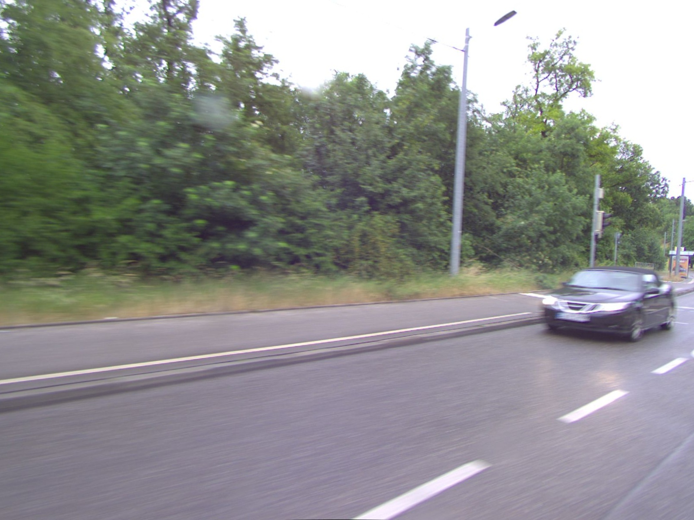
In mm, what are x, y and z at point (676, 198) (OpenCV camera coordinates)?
(29944, -5394, 39231)

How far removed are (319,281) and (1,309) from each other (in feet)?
20.8

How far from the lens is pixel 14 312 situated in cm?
680

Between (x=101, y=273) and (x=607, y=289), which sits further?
(x=101, y=273)

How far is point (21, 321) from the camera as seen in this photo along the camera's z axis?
21.7 feet

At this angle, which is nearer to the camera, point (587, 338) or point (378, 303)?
point (587, 338)

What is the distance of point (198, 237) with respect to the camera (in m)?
10.7

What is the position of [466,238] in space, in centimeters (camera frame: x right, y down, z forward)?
(544, -94, 1961)

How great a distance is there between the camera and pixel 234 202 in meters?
10.1

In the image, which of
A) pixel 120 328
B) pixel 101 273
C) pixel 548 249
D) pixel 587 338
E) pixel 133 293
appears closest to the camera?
pixel 120 328

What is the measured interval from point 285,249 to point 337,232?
109 inches

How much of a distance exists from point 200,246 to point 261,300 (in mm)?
2181

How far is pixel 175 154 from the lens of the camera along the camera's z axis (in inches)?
355

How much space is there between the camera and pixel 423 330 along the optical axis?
26.3 ft

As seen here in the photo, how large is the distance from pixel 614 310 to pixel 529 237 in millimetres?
14794

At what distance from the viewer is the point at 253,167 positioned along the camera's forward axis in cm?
1108

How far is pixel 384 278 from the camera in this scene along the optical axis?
45.2 ft

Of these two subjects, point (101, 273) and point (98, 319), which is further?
point (101, 273)

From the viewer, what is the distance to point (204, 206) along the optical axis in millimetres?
10158

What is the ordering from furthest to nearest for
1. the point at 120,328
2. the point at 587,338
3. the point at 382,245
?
the point at 382,245 → the point at 587,338 → the point at 120,328

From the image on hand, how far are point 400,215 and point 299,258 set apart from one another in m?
4.51

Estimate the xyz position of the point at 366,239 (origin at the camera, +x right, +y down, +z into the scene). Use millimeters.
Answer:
(636, -646, 13955)

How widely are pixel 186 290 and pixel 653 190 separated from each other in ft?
232
